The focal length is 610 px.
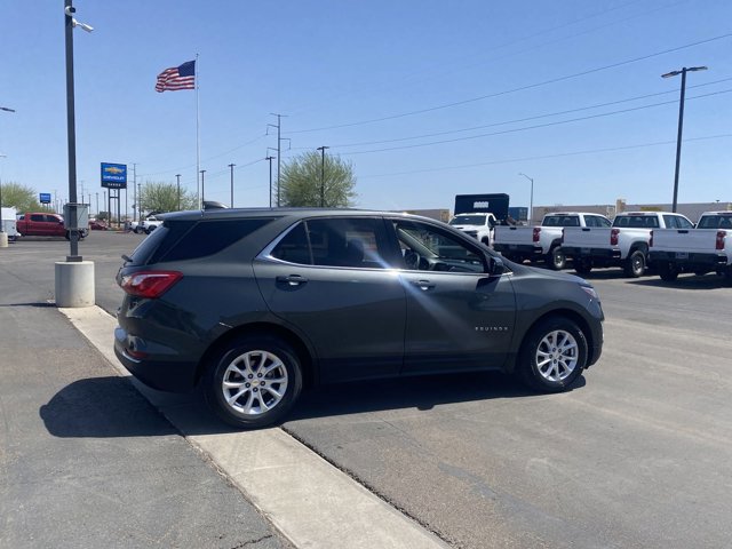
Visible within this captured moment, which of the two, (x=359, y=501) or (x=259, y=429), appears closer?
(x=359, y=501)

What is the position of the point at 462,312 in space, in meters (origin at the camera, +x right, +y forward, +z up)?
(0.86, 5.48, -0.34)

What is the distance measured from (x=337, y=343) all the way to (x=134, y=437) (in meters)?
1.71

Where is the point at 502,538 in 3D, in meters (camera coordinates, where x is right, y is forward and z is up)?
(0.73, 3.29, -1.41)

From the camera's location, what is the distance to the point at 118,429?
4.82 meters

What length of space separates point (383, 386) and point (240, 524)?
2905 mm

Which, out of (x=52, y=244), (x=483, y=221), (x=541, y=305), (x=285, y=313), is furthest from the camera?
(x=52, y=244)

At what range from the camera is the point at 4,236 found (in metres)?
34.2

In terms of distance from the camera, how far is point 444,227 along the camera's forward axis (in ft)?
18.7

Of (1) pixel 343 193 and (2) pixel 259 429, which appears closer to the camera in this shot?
(2) pixel 259 429

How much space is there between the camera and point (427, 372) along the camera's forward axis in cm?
543

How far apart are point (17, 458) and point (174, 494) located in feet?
4.37

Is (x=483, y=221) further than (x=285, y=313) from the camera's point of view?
Yes

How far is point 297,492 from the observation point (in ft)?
12.5

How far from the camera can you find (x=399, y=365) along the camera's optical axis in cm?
529

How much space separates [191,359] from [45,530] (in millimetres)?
1600

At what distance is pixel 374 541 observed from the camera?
3244 mm

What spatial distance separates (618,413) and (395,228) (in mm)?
2545

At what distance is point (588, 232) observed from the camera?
18375 mm

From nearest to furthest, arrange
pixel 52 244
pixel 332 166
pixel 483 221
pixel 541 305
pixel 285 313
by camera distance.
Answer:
pixel 285 313, pixel 541 305, pixel 483 221, pixel 52 244, pixel 332 166

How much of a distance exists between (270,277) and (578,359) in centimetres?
320

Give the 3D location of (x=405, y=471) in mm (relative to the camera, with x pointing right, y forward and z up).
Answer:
(263, 4098, -1315)

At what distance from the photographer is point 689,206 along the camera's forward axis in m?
60.7
